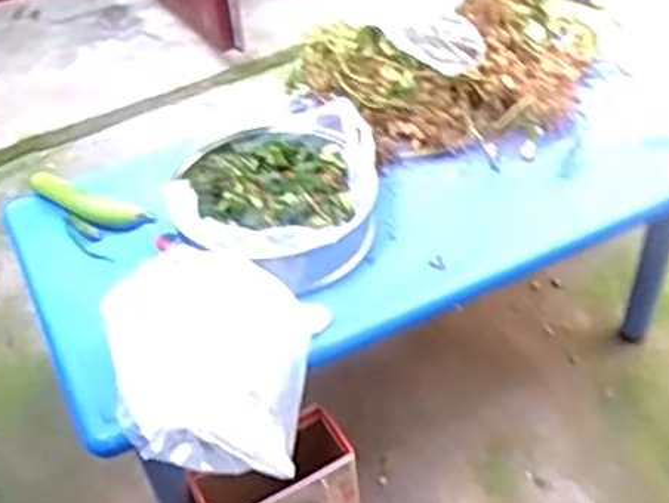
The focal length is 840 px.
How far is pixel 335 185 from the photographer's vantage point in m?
1.33

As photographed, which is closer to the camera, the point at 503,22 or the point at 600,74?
the point at 503,22

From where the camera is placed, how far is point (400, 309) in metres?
1.25

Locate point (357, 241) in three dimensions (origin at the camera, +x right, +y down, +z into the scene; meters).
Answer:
(0.034, -0.014, 1.265)

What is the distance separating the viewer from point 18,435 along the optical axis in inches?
63.23

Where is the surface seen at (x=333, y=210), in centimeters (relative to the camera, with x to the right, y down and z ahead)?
(-0.1, -6.1, 127.1)

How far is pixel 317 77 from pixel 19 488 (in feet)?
3.15

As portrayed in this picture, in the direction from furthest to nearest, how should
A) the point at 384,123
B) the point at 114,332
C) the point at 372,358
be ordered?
the point at 372,358
the point at 384,123
the point at 114,332

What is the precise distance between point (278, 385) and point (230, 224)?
249 mm

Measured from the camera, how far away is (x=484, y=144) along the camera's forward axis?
1.43 m

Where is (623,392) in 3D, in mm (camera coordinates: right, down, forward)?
(541, 264, 1595)

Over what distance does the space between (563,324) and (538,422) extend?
0.993 ft

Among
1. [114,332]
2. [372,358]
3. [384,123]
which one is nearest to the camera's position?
[114,332]

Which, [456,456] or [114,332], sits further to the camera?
[456,456]

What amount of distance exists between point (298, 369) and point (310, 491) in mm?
302

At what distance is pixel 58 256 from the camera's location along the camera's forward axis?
138.5 cm

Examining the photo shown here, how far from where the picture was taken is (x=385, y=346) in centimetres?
166.2

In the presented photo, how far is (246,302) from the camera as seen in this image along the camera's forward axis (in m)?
1.15

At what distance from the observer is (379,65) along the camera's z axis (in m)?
1.46

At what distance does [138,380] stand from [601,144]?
831 mm

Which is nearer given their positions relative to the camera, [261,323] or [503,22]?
[261,323]

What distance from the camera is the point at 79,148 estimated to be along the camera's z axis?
2284 mm

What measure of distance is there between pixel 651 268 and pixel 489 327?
322 millimetres
